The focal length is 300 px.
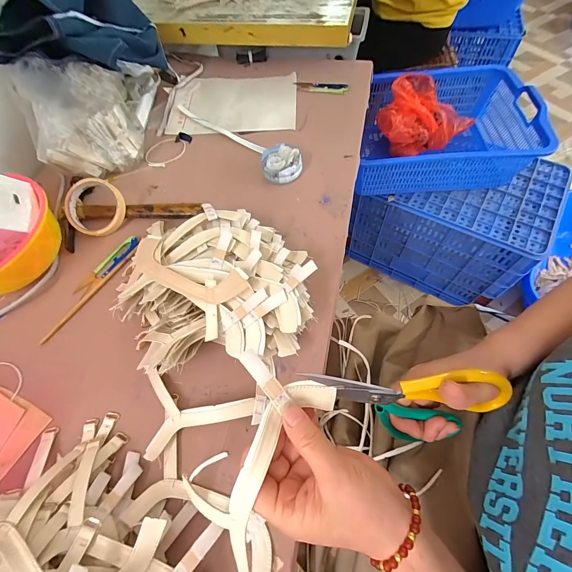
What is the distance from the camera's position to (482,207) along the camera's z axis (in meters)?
0.88

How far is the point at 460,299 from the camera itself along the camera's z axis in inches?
42.49

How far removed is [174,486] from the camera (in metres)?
0.32

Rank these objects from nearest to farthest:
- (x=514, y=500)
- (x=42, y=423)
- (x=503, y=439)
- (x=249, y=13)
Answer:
1. (x=514, y=500)
2. (x=503, y=439)
3. (x=42, y=423)
4. (x=249, y=13)

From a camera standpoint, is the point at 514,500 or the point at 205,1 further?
the point at 205,1

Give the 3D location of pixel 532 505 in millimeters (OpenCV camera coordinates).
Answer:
(172, 154, 209)

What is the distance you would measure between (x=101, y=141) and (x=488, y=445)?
2.200ft

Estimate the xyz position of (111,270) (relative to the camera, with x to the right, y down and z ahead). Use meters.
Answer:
(-0.267, -0.024, 0.455)

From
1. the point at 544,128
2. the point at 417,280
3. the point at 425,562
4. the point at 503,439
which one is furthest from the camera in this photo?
the point at 417,280

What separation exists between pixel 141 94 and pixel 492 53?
5.195 ft

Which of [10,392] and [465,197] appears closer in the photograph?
[10,392]

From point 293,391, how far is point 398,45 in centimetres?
114.6

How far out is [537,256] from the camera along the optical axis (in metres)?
0.79

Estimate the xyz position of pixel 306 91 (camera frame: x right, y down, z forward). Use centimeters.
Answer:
(4.5, -42.8, 65.6)

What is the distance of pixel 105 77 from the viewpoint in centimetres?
49.5

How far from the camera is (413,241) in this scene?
100.3cm

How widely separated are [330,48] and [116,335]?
0.71 meters

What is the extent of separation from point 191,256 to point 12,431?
0.977 ft

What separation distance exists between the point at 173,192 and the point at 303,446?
0.48m

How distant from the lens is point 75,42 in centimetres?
45.3

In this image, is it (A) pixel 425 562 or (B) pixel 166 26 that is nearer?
(A) pixel 425 562

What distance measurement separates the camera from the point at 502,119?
0.94 metres

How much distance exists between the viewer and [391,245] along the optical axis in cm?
108.1
